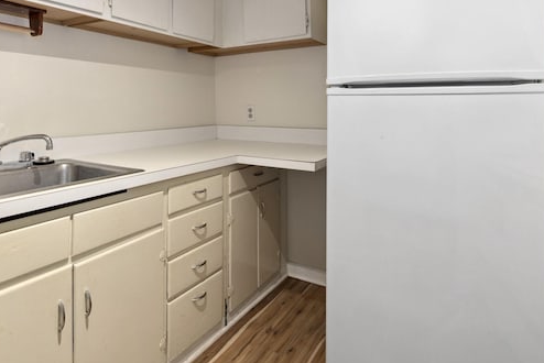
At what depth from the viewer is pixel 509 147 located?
119cm

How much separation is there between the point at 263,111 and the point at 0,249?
193 centimetres

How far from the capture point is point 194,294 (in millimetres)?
1741

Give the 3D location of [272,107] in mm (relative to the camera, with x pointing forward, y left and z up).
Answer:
(2625, -1, 533)

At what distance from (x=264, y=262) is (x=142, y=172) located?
1183 mm

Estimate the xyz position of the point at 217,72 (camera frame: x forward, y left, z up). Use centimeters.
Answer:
(281, 42, 85)

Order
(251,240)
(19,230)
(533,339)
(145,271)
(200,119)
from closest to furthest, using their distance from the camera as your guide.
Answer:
(19,230)
(533,339)
(145,271)
(251,240)
(200,119)

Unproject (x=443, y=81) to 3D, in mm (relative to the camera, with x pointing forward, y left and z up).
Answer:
(1279, -585, 343)

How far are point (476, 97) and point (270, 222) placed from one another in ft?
4.79

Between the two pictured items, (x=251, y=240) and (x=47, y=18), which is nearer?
(x=47, y=18)

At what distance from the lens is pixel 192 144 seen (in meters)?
2.45

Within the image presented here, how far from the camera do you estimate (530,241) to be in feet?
3.93

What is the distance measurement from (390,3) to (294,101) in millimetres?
1265

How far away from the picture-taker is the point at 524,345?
48.3 inches

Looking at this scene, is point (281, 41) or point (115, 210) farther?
point (281, 41)

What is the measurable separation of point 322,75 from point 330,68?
989 millimetres

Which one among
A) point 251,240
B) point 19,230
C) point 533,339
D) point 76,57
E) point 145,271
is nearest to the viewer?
point 19,230

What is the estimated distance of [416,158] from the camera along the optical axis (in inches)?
52.1

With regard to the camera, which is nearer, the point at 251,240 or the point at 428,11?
the point at 428,11

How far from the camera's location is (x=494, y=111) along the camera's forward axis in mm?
1197

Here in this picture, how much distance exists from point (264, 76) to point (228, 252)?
1.32 meters

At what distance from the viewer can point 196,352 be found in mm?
1803

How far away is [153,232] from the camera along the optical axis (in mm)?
1488
